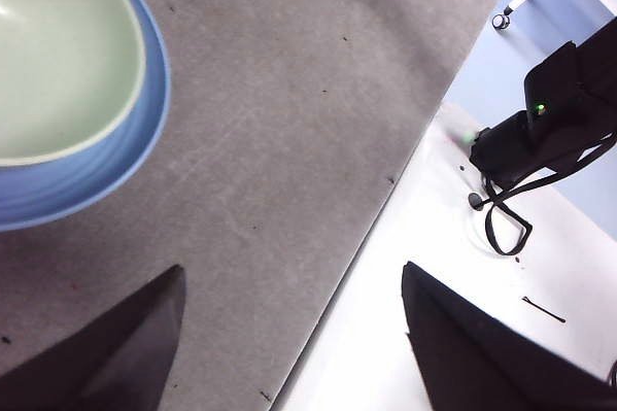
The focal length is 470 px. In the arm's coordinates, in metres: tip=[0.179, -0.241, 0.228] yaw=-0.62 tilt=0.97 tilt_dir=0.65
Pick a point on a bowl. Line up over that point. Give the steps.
Bowl: pixel (35, 40)
Spot straight below the gripper: (162, 375)
Offset right in the image ≈ -0.110 m
Offset up in the image ≈ 0.167 m
Image right, in the arm's axes = (cos(yaw), sin(yaw)) = (cos(-0.62), sin(-0.62)) = (0.814, -0.581)
Image up, in the arm's axes = (-sin(yaw), cos(yaw)) = (0.581, 0.814)
Move = offset right * image right + offset up * image up = -0.110 * (0.814, -0.581) + 0.167 * (0.581, 0.814) = (0.007, 0.200) m
Target = tip + move = (0.179, -0.241) + (0.007, 0.200) = (0.186, -0.041) m
Length of the move = sqrt(0.007^2 + 0.200^2) = 0.200 m
Already lined up (within 0.02 m)? 0.200 >= 0.02, so no
